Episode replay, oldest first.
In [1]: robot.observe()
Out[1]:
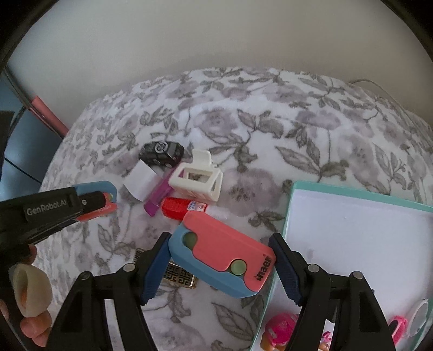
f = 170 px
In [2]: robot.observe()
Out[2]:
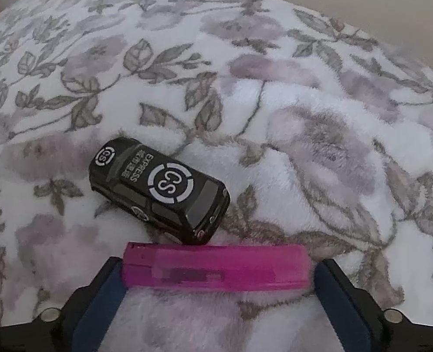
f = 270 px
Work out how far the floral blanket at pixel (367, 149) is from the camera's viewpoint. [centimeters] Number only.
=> 14.2
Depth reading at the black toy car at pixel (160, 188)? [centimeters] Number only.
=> 10.6
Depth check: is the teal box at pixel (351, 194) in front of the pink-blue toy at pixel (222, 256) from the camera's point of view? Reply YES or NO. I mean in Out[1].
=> NO
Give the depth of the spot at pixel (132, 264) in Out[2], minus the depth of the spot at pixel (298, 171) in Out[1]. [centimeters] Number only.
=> -7.0
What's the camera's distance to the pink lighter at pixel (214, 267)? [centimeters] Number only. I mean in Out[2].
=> 10.4
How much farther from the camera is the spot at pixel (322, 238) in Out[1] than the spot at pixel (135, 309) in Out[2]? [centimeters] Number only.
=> 3.6
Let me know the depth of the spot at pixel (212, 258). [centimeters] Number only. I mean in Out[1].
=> 9.9
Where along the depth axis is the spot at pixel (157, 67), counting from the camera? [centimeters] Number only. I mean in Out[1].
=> 36.3
